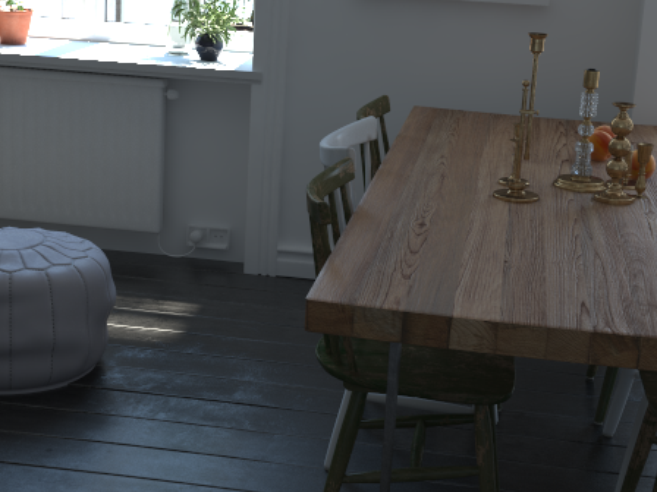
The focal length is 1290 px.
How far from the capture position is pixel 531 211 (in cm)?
307

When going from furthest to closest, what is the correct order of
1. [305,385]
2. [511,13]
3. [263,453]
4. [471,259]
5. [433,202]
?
[511,13], [305,385], [263,453], [433,202], [471,259]

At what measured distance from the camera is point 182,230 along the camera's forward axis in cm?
501

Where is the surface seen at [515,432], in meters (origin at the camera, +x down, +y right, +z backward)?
(0.52, 0.52, -3.59)

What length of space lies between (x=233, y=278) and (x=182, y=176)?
470 mm

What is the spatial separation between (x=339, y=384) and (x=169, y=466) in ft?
2.45

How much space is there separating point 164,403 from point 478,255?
1310mm

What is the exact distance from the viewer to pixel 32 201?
16.3ft

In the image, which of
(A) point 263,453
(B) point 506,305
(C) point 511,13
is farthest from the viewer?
(C) point 511,13

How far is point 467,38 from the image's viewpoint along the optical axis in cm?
455

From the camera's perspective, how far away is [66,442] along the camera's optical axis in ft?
11.0

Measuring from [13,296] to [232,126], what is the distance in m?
1.54

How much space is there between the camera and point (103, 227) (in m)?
4.96

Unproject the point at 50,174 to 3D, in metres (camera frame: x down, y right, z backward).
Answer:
(-0.27, -1.07, -4.94)

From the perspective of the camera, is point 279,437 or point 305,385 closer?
point 279,437

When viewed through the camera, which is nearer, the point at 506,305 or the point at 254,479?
the point at 506,305

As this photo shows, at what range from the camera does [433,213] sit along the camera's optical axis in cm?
300

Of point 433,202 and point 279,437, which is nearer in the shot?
point 433,202

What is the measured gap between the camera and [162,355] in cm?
401

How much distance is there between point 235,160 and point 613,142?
203 cm

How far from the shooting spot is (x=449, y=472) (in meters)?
2.77

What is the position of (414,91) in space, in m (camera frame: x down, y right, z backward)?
(-0.56, 0.31, -4.62)

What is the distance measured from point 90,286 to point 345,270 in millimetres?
1377
